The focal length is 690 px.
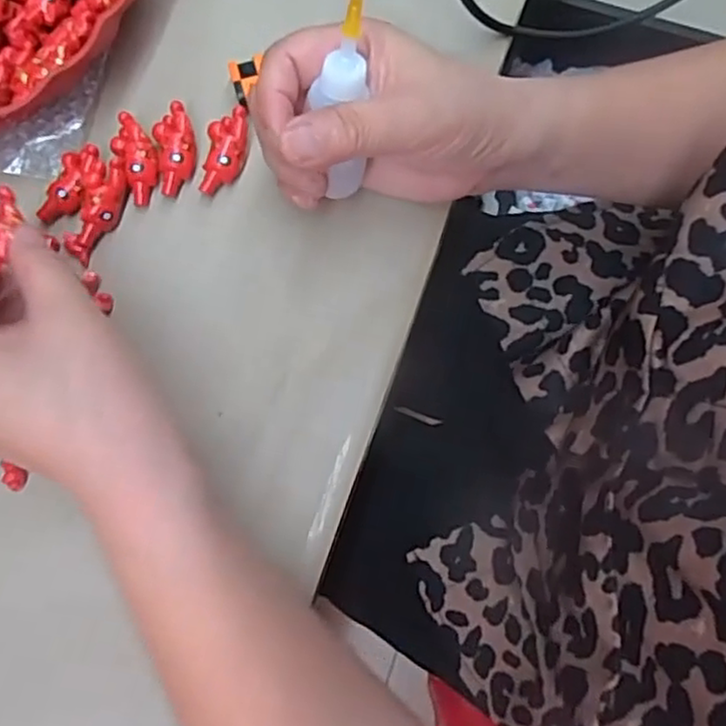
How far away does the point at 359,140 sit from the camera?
0.238 meters

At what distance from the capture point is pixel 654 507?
9.62 inches

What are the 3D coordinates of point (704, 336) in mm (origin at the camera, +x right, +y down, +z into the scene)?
(118, -12, 250)

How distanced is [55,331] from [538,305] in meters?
0.290

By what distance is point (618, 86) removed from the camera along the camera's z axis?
1.022 feet

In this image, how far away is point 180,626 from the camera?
0.773 ft

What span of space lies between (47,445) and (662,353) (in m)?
0.221

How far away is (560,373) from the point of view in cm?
38.8

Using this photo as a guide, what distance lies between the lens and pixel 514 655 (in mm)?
426

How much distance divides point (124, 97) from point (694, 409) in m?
0.286

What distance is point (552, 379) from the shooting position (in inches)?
15.31

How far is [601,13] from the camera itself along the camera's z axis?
928 millimetres

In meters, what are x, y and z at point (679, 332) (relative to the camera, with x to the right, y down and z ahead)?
(0.114, -0.014, 0.260)

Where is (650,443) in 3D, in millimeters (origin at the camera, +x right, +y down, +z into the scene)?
(102, 26, 260)

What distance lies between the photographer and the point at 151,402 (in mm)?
247
